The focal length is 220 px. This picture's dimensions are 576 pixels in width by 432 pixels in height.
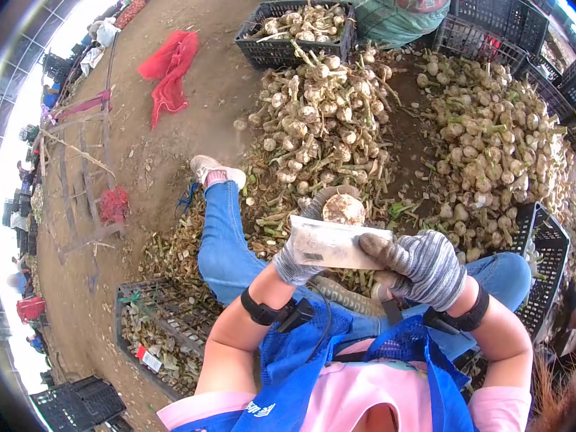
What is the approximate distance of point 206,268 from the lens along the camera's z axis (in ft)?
1.570

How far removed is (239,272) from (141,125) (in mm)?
1157

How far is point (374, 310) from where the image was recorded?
49.4 centimetres

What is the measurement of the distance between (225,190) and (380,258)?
0.565 metres

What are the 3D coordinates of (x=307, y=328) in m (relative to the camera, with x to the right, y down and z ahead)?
(0.035, 0.225, 0.401)

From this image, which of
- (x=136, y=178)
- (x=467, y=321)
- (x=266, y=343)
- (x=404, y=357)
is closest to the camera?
(x=467, y=321)

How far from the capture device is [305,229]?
0.734ft

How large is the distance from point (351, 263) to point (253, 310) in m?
0.153

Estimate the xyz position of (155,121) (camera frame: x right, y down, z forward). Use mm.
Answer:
(-745, -519, 983)

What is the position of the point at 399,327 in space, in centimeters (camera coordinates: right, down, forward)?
(20.7, 21.4, 34.2)

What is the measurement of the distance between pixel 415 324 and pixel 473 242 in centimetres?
48.5

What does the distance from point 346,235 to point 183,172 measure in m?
0.889

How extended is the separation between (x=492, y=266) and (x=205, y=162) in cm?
93.1

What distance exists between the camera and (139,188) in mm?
980

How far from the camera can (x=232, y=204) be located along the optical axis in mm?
655

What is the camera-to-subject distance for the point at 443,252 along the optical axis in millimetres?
209

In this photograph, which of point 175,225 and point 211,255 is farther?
point 175,225

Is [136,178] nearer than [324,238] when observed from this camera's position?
No

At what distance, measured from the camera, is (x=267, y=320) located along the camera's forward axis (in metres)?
0.287

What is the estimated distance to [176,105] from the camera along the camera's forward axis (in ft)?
3.143

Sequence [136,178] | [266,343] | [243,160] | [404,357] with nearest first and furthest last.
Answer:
1. [404,357]
2. [266,343]
3. [243,160]
4. [136,178]

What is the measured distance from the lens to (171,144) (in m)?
0.953

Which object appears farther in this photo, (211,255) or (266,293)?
(211,255)
